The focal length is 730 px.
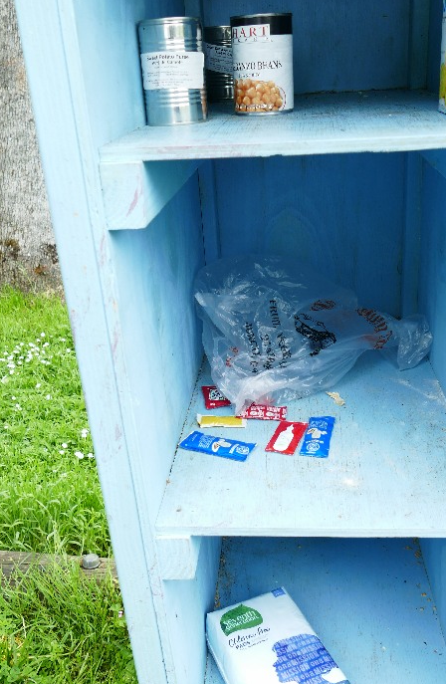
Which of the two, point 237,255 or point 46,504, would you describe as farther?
point 46,504

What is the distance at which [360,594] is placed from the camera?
1.44 m

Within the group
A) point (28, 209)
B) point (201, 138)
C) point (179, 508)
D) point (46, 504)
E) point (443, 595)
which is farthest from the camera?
point (28, 209)

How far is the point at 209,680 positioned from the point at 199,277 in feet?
2.51

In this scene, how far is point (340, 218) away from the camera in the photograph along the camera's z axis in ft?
5.04

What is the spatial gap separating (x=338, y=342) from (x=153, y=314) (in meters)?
0.49

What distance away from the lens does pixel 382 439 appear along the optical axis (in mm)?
1195

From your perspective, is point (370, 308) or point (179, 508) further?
point (370, 308)

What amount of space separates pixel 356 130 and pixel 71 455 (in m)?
1.76

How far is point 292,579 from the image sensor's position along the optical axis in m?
1.49

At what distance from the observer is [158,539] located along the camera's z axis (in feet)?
3.32

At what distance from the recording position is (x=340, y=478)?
43.5 inches

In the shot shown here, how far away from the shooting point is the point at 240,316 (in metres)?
1.46

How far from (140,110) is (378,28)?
62 centimetres

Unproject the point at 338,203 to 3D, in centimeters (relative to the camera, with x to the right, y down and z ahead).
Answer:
(24, -29, 152)

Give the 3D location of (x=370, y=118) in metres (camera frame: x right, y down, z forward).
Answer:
(0.20, -0.30, 0.98)

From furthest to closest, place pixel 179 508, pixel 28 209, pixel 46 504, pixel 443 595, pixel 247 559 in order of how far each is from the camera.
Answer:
pixel 28 209 > pixel 46 504 > pixel 247 559 > pixel 443 595 > pixel 179 508

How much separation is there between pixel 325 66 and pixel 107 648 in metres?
1.37

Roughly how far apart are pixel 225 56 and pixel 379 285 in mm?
583

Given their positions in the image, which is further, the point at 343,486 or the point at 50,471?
the point at 50,471

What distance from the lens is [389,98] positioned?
1273 mm

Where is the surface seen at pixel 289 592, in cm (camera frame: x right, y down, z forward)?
(13, 51, 145)

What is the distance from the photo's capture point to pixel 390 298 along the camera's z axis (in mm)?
1588
